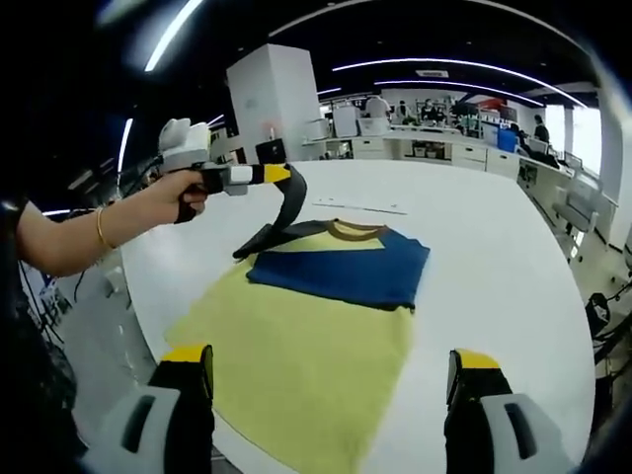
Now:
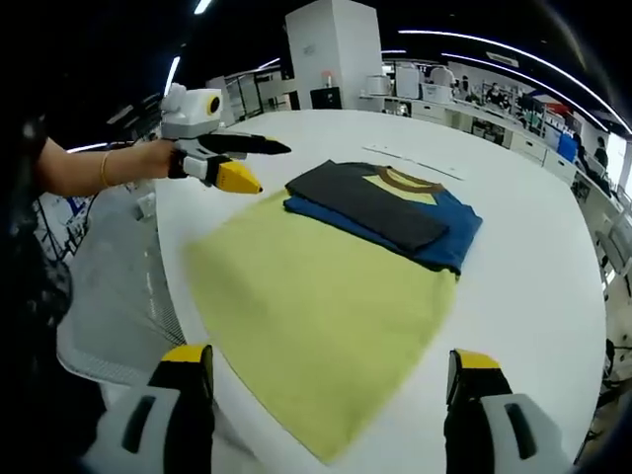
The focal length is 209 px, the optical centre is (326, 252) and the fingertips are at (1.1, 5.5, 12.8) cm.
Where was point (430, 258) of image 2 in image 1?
[384, 300]
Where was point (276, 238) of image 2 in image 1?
[246, 311]
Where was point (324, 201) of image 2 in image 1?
[282, 268]
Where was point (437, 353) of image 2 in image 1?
[411, 380]
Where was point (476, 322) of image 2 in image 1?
[440, 344]
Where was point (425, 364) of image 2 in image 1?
[399, 392]
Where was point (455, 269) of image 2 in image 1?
[409, 304]
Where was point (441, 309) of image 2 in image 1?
[405, 343]
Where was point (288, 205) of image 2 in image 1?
[251, 277]
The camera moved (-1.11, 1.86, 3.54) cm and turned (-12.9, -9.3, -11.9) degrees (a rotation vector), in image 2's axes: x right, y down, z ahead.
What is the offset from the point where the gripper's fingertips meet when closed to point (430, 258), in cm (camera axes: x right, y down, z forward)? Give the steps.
Match in image 1: (384, 300)
Lens distortion: too large to triangulate
Depth ≈ 23.7 cm
Right of the camera ≈ 12.8 cm
Down from the camera ≈ 0.7 cm
From the fingertips = (right, down, depth) - fingertips = (12.8, 0.7, 23.7) - (1.1, 5.5, 12.8) = (11.7, -4.8, 10.9) cm
If I closed now, would that point be between the fingertips? no
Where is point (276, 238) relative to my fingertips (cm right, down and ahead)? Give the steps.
Match in image 1: (246, 311)
Lens distortion: too large to triangulate
Depth ≈ 30.0 cm
Right of the camera ≈ -7.4 cm
Down from the camera ≈ -2.0 cm
From the fingertips = (right, down, depth) - fingertips = (-7.4, -2.0, 30.0) - (1.1, 5.5, 12.8) = (-8.5, -7.5, 17.2) cm
If I closed now, would that point be between the fingertips? no
